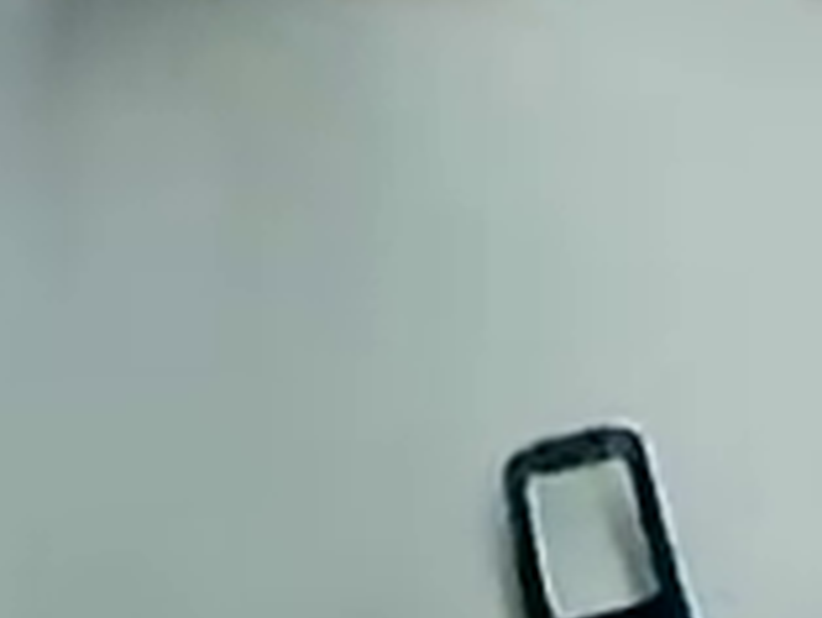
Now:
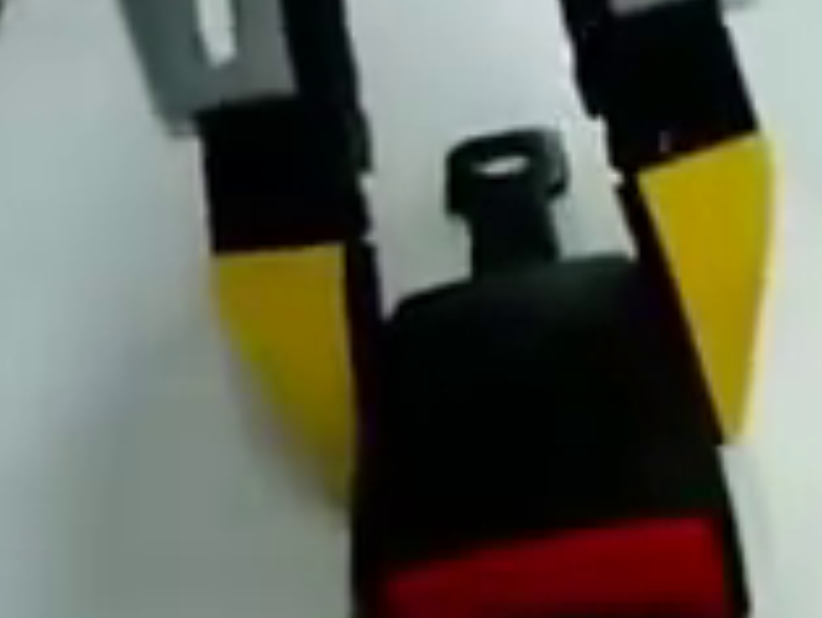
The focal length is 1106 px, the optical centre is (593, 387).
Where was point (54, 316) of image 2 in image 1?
out of view
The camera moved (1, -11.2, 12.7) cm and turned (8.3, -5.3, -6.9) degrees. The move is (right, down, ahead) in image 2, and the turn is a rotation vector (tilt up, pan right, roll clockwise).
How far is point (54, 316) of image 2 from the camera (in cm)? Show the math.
In image 1: out of view, so can't triangulate
Depth ~ 24.1 cm
